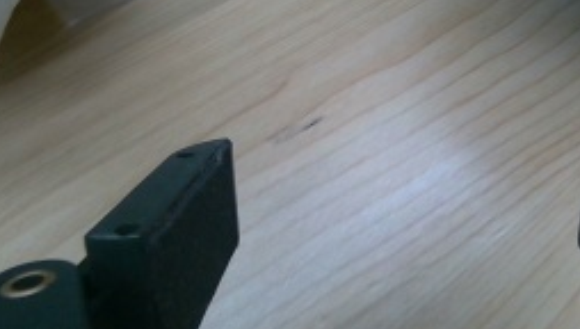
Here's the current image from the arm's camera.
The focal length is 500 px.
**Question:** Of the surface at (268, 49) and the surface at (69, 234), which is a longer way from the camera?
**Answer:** The surface at (268, 49).

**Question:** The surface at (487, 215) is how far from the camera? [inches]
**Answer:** 5.5 in.

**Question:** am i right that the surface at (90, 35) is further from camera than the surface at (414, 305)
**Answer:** Yes.

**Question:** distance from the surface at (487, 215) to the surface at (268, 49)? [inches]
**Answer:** 4.0 in.

